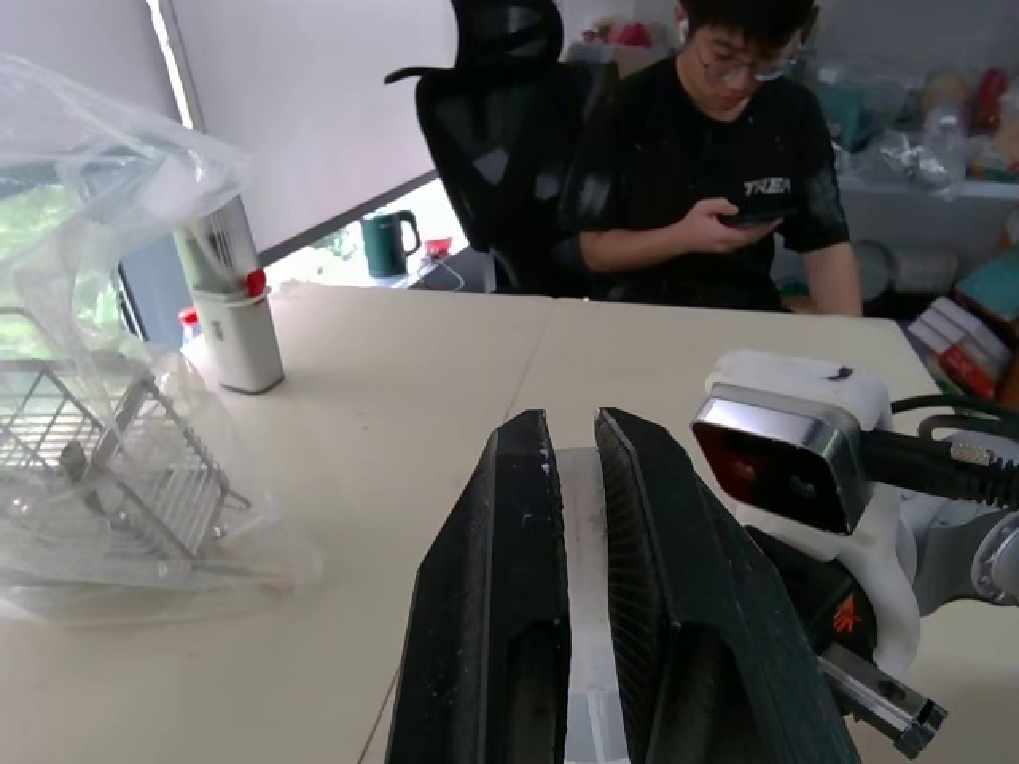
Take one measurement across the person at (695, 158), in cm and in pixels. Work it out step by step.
Real span ≈ 43.7 cm
Edges: (577, 158), (835, 158)
Span in pixels = 835 - 577 = 258 px
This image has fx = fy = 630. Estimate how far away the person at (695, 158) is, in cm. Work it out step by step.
Depth = focal length × real span / span in pixels = 630 × 43.7 / 258 = 106.7 cm
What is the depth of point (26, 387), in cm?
30.0
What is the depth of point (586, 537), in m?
0.086
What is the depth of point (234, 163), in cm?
31.5
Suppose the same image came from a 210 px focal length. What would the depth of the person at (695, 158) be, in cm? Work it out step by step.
Depth = focal length × real span / span in pixels = 210 × 43.7 / 258 = 35.6 cm
